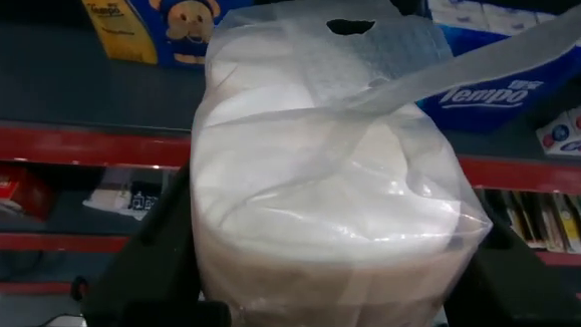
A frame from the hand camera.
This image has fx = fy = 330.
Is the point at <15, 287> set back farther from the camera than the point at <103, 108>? Yes.
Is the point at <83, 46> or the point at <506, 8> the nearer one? The point at <506, 8>.
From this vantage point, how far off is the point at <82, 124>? 33.3 centimeters.
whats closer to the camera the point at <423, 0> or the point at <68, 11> The point at <423, 0>.
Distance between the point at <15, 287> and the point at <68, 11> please 95.6 centimeters.
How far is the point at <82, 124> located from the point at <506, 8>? 42.0 centimeters.
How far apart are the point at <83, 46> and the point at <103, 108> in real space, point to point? 10.0 centimeters.
